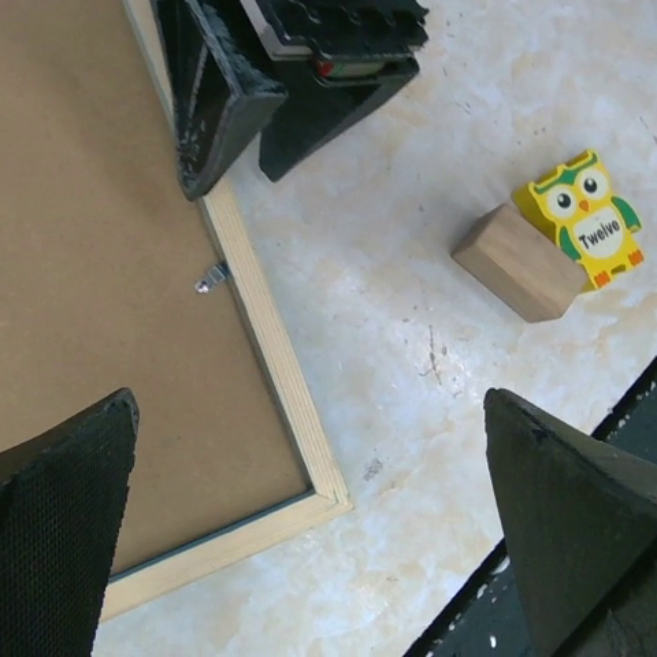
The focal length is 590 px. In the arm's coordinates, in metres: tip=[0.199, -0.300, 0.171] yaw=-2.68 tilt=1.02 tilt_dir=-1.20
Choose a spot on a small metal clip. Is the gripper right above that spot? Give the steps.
Small metal clip: pixel (215, 277)
Going straight down, the gripper lands at: (264, 410)
Offset right in the image ≈ -0.027 m
Offset up in the image ≈ 0.066 m
Image right, in the arm's axes = (cos(yaw), sin(yaw)) = (cos(-2.68), sin(-2.68)) = (-0.895, -0.445)
Image up, in the arm's axes = (-sin(yaw), cos(yaw)) = (0.445, -0.895)
Move = offset right × image right + offset up × image up = -0.027 × (-0.895, -0.445) + 0.066 × (0.445, -0.895) = (0.054, -0.047) m
Goal = tip + move = (0.199, -0.300) + (0.054, -0.047) = (0.253, -0.347) m
Length of the move = √(0.054² + (-0.047)²) = 0.072 m
Lined up (within 0.02 m)? 0.072 ≥ 0.02, so no
